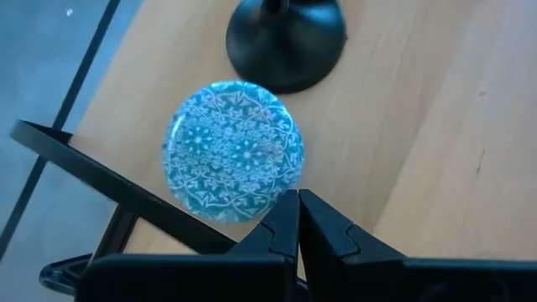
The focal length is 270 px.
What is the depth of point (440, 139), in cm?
26.7
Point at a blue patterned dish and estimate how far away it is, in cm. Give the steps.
Position in the image: (233, 151)
Edge pixels: (177, 199), (283, 105)
Span in pixels = √((283 − 177)² + (199 − 105)²) = 142 px
Real span ≈ 6.0 cm
Depth = focal length × real span / span in pixels = 270 × 6.0 / 142 = 11.4 cm
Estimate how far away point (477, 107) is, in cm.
26.4
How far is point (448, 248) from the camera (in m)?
0.25
